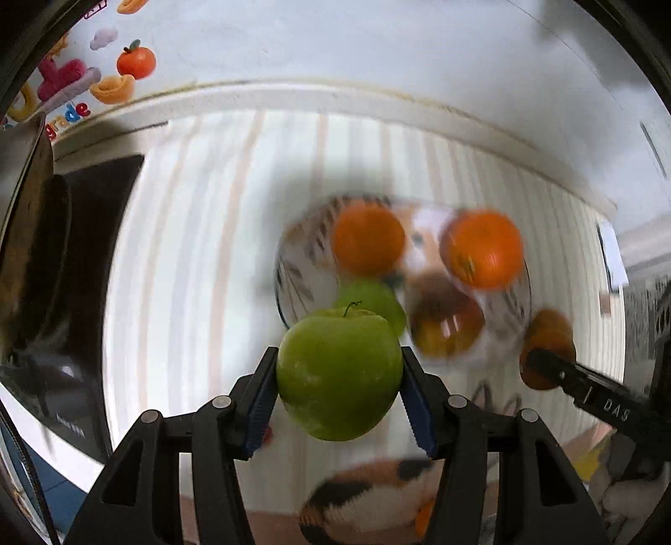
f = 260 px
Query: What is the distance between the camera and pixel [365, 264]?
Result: Approximately 19.9cm
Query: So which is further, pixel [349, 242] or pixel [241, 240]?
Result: Pixel [241, 240]
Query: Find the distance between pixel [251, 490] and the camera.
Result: Approximately 18.7cm
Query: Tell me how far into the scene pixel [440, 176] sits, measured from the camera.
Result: Approximately 28.2cm
